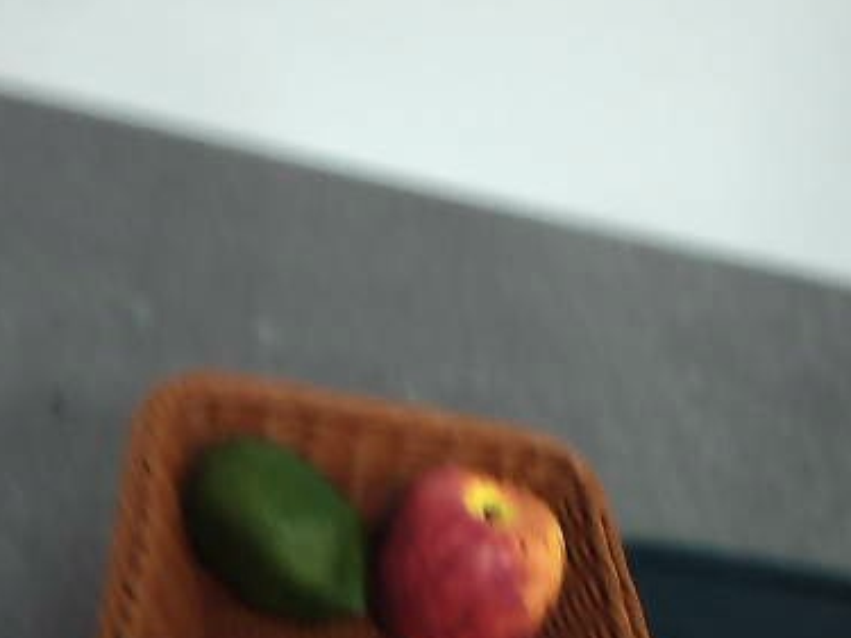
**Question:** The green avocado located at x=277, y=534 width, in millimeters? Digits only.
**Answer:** 66

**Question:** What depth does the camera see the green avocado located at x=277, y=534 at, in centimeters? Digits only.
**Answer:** 37.4

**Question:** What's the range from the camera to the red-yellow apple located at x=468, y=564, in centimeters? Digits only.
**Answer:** 36.8

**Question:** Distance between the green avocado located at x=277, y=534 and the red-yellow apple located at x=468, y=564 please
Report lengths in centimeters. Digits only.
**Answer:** 7.0

